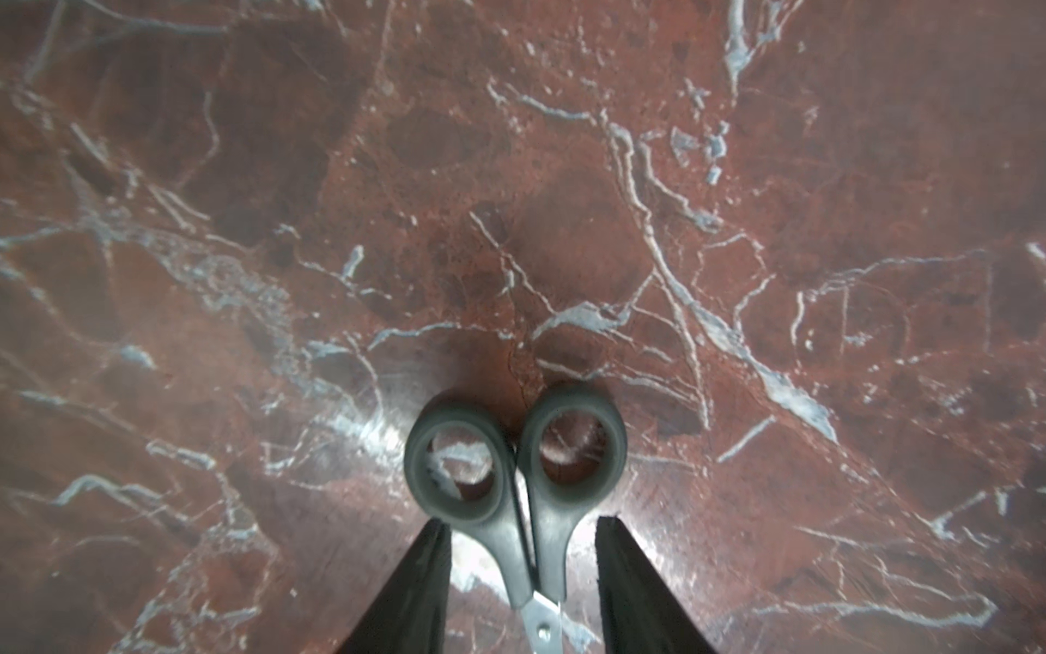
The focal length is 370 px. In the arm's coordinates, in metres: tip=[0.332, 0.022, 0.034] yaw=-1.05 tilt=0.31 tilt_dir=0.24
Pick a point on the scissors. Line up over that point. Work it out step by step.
Scissors: pixel (488, 519)
Where the gripper would land: (519, 504)
Gap right in the image ≈ -0.008 m
Gap up in the image ≈ -0.004 m
Image right, in the arm's axes = (cos(yaw), sin(yaw)) = (cos(-1.05), sin(-1.05)) = (0.498, -0.867)
Image up, in the arm's axes = (-sin(yaw), cos(yaw)) = (0.867, 0.498)
Move = gap right * image right + gap up * image up = -0.008 * (0.498, -0.867) + (-0.004) * (0.867, 0.498) = (-0.007, 0.005) m
Target = tip + move = (0.332, 0.022) + (-0.007, 0.005) = (0.325, 0.027) m
Length of the move = sqrt((-0.007)^2 + 0.005^2) = 0.009 m
Lined up before moving (within 0.02 m)? 0.009 < 0.02, so yes
